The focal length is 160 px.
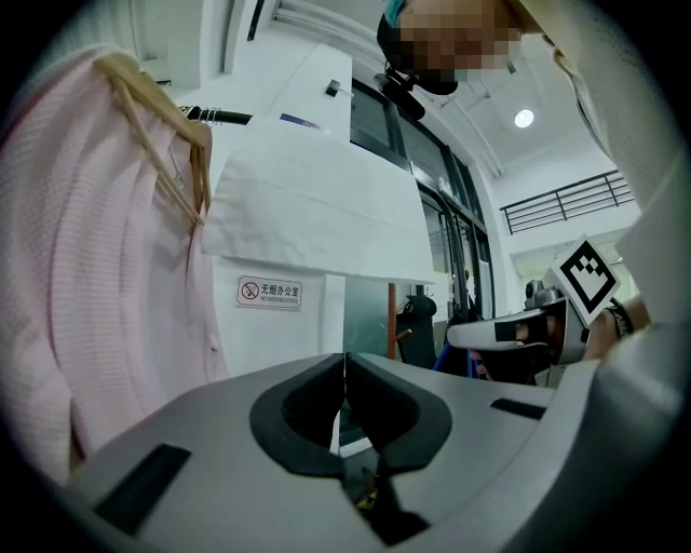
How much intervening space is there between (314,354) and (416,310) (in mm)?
774

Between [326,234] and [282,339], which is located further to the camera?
[282,339]

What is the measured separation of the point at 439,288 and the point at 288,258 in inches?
74.49

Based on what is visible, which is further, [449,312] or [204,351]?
[449,312]

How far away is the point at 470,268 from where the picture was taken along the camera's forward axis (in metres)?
2.24

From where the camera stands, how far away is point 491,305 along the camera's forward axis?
2.70 meters

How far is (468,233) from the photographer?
2.41 m

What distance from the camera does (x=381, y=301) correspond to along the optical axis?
1279mm

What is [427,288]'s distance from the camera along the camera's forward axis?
4.791ft

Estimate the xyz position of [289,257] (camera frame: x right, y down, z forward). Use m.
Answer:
(-0.076, -0.023, 0.225)

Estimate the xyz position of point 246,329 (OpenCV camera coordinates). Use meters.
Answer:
(-0.358, 0.208, 0.537)

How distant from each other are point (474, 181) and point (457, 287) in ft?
10.61

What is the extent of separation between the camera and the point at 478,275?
7.451ft

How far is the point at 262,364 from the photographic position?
0.54 metres

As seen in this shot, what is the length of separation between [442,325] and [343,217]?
1938 mm

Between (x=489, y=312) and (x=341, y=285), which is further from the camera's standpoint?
(x=489, y=312)

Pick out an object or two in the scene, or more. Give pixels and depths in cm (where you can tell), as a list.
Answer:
- flat folded sheet [313,211]: 24.9 cm
- short dark bar [222,115]

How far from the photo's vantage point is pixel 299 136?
266 mm
